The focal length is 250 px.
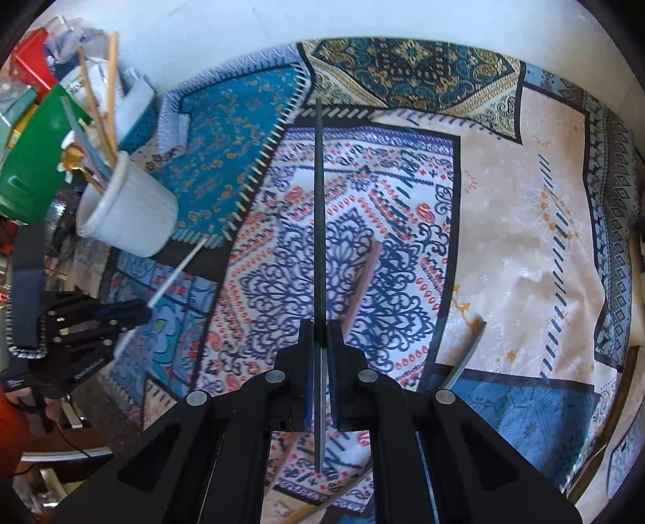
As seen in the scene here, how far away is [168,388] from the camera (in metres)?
0.19

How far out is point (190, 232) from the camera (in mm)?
229

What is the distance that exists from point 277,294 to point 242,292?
0.03 metres

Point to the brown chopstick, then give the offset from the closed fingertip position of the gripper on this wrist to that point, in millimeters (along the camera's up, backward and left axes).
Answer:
[363, 282], offset (25, -42, -32)

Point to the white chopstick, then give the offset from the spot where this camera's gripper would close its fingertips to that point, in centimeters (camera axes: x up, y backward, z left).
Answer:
(177, 270), offset (3.2, -9.1, 13.7)

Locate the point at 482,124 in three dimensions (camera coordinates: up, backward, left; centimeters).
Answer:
(14.3, -17.8, -16.8)

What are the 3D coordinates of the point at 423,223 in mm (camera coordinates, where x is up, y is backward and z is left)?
(32, -171, -80)

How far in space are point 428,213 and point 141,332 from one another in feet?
0.98

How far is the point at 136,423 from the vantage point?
18.6 cm

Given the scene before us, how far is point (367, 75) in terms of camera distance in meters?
0.22

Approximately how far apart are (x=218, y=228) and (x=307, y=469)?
22.1 cm

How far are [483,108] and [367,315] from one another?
9.82 inches

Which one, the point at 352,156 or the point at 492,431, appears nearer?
the point at 492,431

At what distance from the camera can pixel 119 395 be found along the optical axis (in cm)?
20.2

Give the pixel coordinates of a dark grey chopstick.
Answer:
(319,202)

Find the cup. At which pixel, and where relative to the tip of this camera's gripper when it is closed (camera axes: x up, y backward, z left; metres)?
(129,218), offset (0.081, -0.052, 0.174)

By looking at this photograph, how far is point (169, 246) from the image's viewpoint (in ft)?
0.76

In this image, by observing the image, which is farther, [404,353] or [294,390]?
[404,353]

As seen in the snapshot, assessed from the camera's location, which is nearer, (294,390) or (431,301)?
(294,390)

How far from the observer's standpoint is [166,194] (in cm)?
22.6

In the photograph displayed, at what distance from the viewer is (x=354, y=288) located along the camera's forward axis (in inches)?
6.77
